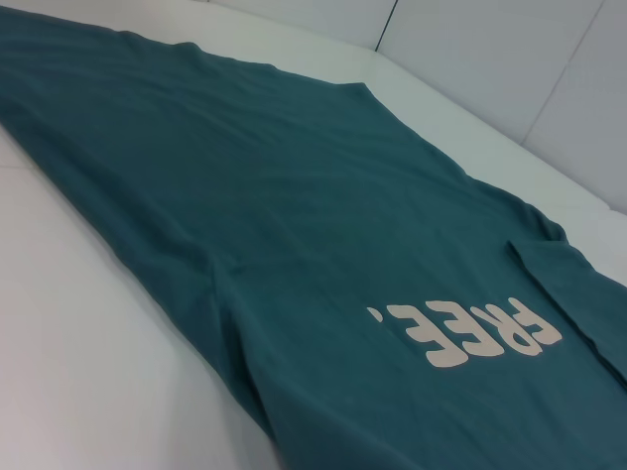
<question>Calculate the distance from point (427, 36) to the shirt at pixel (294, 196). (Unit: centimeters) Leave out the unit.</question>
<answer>79.6</answer>
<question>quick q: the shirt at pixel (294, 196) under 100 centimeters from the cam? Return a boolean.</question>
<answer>true</answer>
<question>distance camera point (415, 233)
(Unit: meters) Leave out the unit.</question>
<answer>0.508</answer>
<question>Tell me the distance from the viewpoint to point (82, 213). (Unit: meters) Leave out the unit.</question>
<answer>0.345</answer>
